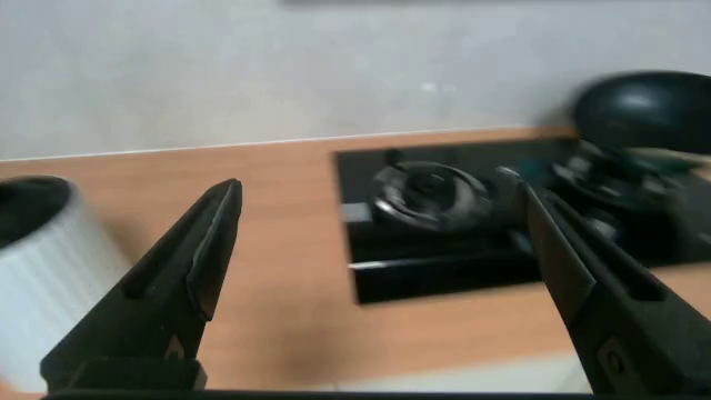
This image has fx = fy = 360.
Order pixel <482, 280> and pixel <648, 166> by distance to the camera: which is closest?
pixel <482, 280>

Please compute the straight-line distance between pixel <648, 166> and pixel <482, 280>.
~0.376 m

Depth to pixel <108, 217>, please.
~0.581 m

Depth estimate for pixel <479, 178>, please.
~0.635 m

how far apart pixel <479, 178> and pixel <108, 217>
~0.620 m

